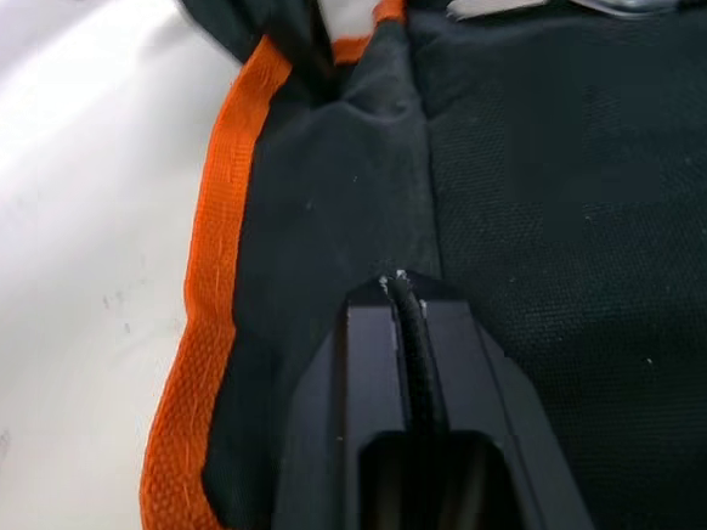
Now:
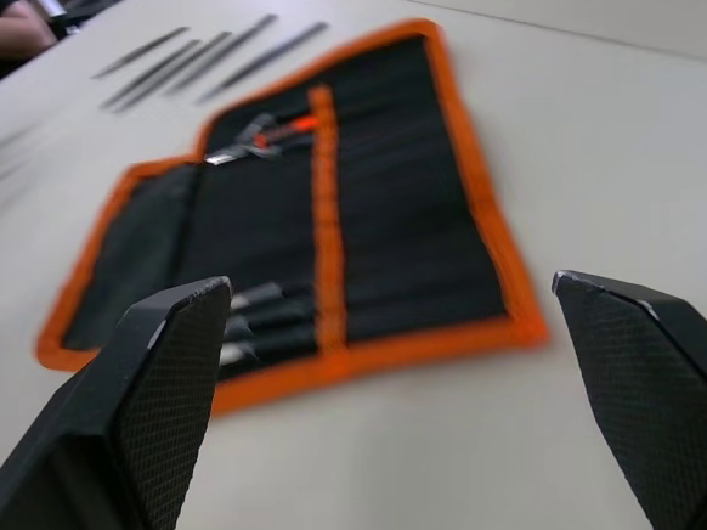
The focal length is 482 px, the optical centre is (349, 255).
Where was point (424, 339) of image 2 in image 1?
out of view
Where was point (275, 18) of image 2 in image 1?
out of view
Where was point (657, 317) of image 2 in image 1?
on the gripper
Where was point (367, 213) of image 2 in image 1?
out of view
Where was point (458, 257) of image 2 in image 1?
out of view
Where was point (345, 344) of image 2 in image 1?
out of view
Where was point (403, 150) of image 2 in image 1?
out of view
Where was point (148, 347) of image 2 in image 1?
on the gripper
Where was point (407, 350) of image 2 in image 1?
out of view
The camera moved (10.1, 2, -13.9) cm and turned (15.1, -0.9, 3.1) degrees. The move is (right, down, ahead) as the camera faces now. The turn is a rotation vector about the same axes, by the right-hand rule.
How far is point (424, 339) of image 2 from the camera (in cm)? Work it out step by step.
Match in image 1: out of view, so can't triangulate
Estimated depth ≈ 16.2 cm
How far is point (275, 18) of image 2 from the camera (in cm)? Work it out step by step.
Match in image 1: out of view, so can't triangulate
Estimated depth ≈ 43.4 cm
